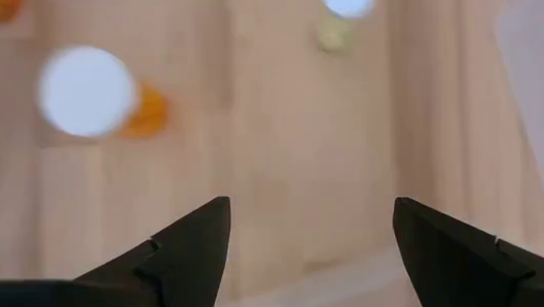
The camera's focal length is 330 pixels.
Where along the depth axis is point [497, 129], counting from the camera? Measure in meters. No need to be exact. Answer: 0.22 meters
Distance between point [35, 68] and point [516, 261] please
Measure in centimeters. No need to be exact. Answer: 29 centimeters
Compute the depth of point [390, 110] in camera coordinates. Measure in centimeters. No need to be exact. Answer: 23 centimeters
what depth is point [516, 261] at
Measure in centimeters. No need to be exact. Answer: 6 centimeters
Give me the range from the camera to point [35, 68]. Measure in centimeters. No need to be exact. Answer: 24 centimeters
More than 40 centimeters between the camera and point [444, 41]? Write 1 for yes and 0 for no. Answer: 0
